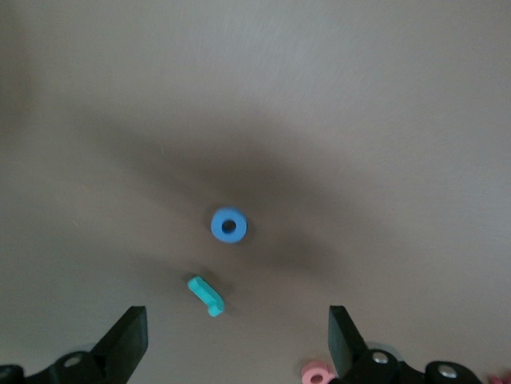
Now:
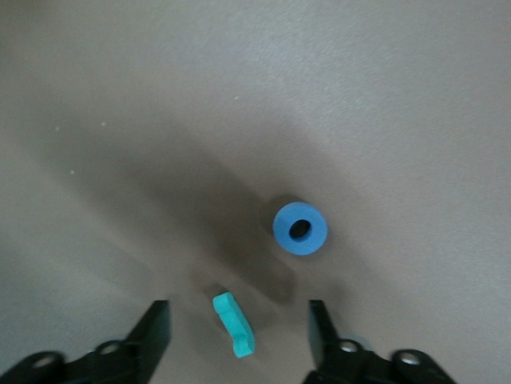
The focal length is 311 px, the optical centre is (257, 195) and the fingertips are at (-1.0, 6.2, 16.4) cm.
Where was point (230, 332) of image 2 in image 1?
[203, 301]
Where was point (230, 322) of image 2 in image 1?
[202, 295]
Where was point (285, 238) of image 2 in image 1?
[220, 234]
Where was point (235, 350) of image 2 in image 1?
[210, 312]
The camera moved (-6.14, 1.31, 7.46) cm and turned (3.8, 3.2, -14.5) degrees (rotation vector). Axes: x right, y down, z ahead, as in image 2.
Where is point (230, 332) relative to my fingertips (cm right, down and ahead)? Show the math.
In image 1: (203, 301)
Lens distortion: small
With the camera's turn undone = (203, 301) rotated by (-3.8, -3.2, 14.5) degrees = (155, 306)
Shift in x = 155 − 230 = -75 px
Pixels from centre = 155 − 257 = -102 px
Depth = (focal length × move right − pixels from centre × move ahead) ÷ shift = (311 × (-6.14) − (-102) × 7.46) ÷ (-75) = (-1909.54 − (-760.92)) ÷ (-75) = -1148.62 ÷ (-75) = 15.3 cm
Right of the camera = (x − centre x) × depth ÷ focal length = (230 − 257) × 15.3 ÷ 311 = -1.3 cm
Down from the camera = (y − centre y) × depth ÷ focal length = (332 − 195) × 15.3 ÷ 311 = 6.7 cm
From the fingertips = (right, down, depth) − fingertips = (-1.3, 6.7, 15.3) − (-1.0, 6.2, 16.4) = (-0.3, 0.5, -1.1) cm
Between the fingers? yes
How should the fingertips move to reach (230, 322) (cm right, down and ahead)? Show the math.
In image 1: (202, 295)
Lens distortion: small
With the camera's turn undone = (202, 295) rotated by (-3.8, -3.2, 14.5) degrees = (156, 300)
Shift in x = 156 − 230 = -74 px
Pixels from centre = 156 − 257 = -101 px
Depth = (focal length × move right − pixels from centre × move ahead) ÷ shift = (311 × (-6.14) − (-101) × 7.46) ÷ (-74) = (-1909.54 − (-753.46)) ÷ (-74) = -1156.08 ÷ (-74) = 15.6 cm
Right of the camera = (x − centre x) × depth ÷ focal length = (230 − 257) × 15.6 ÷ 311 = -1.4 cm
Down from the camera = (y − centre y) × depth ÷ focal length = (322 − 195) × 15.6 ÷ 311 = 6.4 cm
From the fingertips = (right, down, depth) − fingertips = (-1.4, 6.4, 15.6) − (-1.0, 6.2, 16.4) = (-0.4, 0.2, -0.8) cm
Between the fingers? yes
